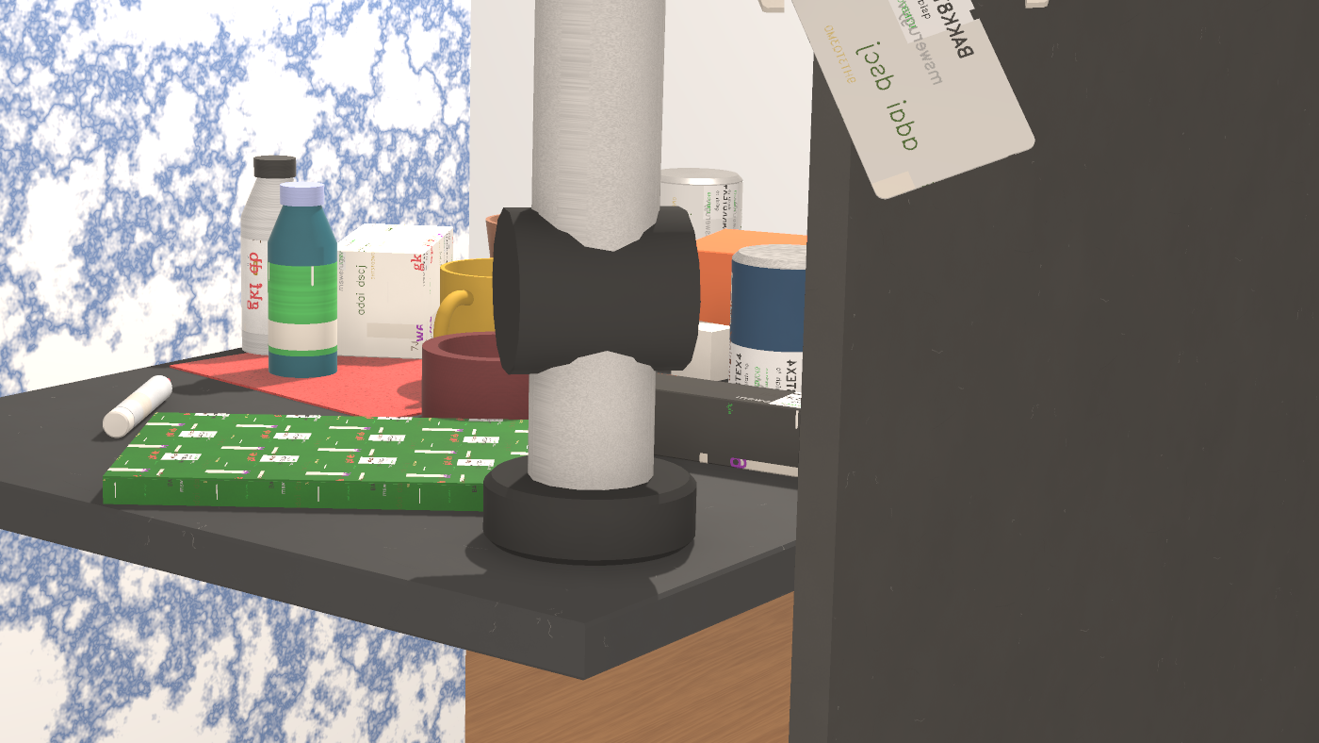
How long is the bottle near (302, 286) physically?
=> My estimate is 13 cm.
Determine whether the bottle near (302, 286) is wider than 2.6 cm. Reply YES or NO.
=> YES
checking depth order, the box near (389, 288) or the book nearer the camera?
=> the book
